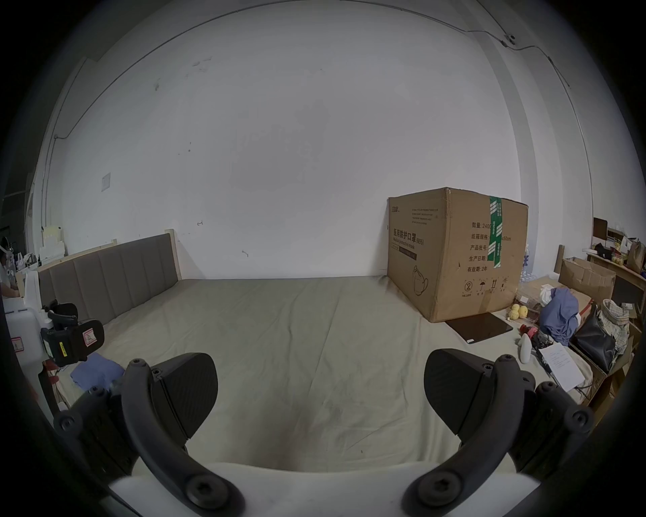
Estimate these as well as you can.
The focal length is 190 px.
Along the camera's viewing axis, the spot at pixel <452, 203> is 53 centimeters out.
The distance between the lens and the spot at pixel <163, 235> is 103 centimeters.
In this image, the depth of the spot at pixel <370, 159> is roughly 106 centimeters.
